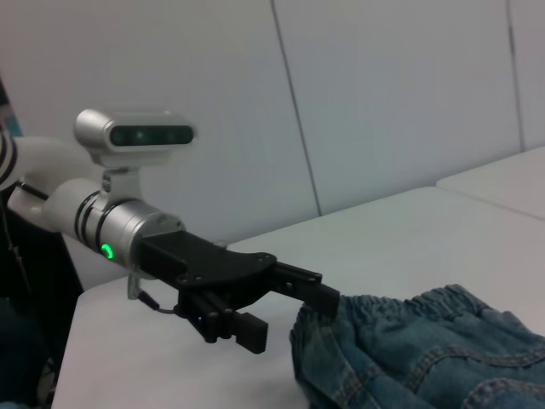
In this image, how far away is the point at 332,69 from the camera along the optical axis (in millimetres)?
812

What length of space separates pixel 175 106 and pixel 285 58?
0.600 ft

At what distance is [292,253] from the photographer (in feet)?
2.394

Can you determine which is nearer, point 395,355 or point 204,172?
point 395,355

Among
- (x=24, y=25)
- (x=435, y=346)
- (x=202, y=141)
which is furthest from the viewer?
(x=202, y=141)

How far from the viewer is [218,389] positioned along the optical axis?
459 mm

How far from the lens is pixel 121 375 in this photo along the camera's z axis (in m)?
0.523

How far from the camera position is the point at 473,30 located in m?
0.842

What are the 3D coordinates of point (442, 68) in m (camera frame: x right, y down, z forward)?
(0.270, -0.225, 0.851)

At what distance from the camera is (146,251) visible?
0.403 metres

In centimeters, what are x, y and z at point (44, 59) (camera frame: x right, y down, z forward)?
(-31.7, -20.0, 71.0)

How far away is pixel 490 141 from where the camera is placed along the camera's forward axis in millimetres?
908

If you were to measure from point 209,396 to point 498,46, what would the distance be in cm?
72.8

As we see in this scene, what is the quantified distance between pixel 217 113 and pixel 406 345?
1.681 feet

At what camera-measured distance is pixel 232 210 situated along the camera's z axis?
33.03 inches

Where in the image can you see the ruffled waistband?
(400,311)

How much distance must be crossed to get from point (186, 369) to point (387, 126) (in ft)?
1.750

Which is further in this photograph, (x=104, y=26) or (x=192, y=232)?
(x=192, y=232)
